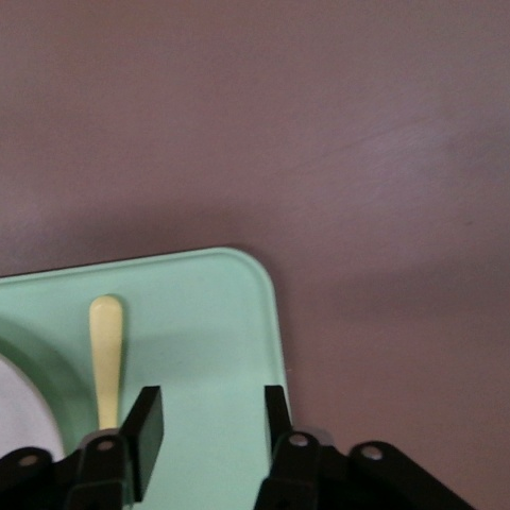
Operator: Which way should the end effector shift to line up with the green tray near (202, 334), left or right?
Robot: left
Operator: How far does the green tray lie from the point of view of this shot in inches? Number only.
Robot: 11
